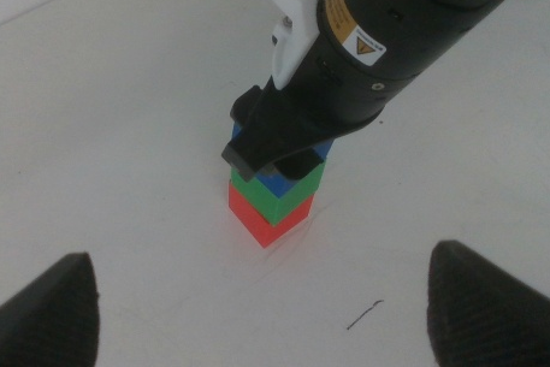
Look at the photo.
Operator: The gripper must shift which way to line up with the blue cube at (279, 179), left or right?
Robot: Looks like right.
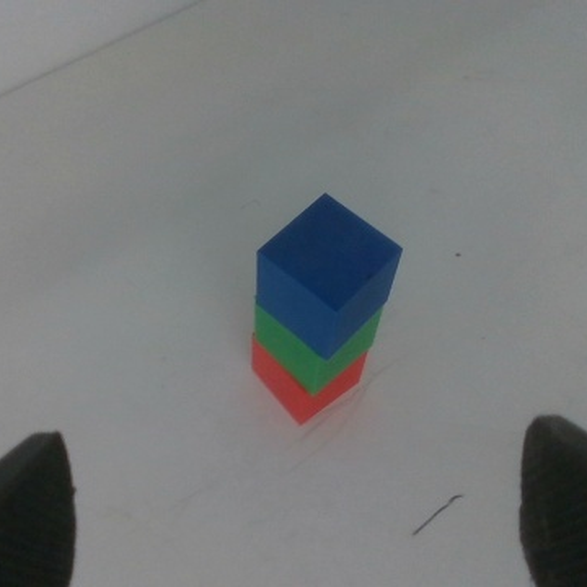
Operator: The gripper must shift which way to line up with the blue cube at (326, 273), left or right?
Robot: Looks like right.
